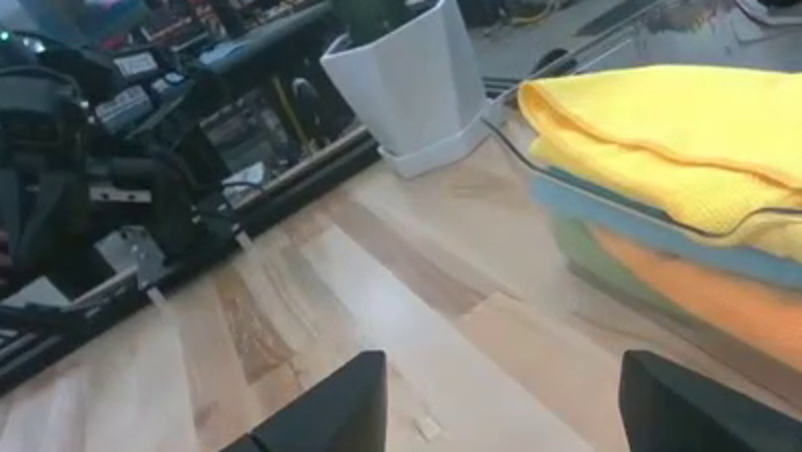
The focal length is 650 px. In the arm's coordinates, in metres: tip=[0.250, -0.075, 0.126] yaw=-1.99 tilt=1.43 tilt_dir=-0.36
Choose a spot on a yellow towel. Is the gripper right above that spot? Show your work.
Yellow towel: at (717, 145)
Where the gripper would land: below the picture
Offset right in the picture: about 0.088 m
Offset up in the picture: about 0.167 m
Picture right, in the arm's axes = (cos(yaw), sin(yaw)) = (cos(-1.99), sin(-1.99)) = (-0.407, -0.913)
Picture up, in the arm's axes = (-sin(yaw), cos(yaw)) = (0.913, -0.407)
Move = offset right * picture right + offset up * picture up = 0.088 * (-0.407, -0.913) + 0.167 * (0.913, -0.407) = (0.117, -0.148) m
Goal = tip + move = (0.250, -0.075) + (0.117, -0.148) = (0.367, -0.223) m
Distance to move = sqrt(0.117^2 + (-0.148)^2) = 0.189 m
Lined up (within 0.02 m)? 0.189 >= 0.02, so no
